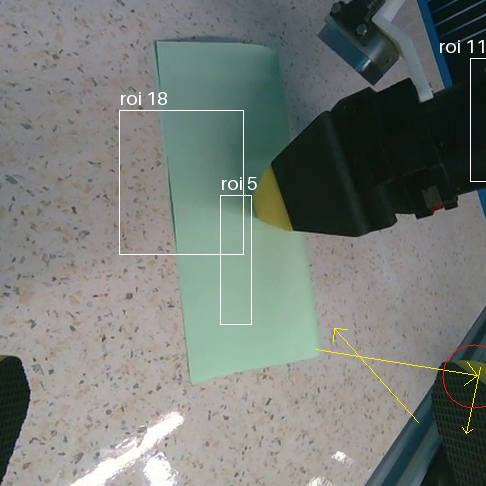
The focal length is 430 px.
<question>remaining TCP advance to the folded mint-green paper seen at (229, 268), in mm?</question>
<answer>~146 millimetres</answer>
